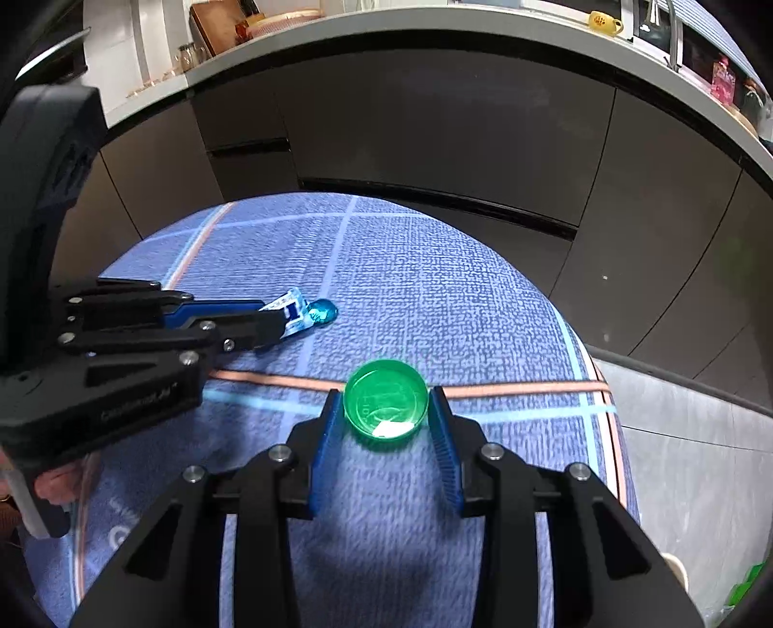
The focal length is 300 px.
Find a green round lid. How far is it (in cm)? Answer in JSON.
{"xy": [385, 404], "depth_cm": 12.0}
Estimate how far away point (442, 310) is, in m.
0.169
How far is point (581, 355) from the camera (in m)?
0.143
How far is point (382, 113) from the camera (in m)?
0.477
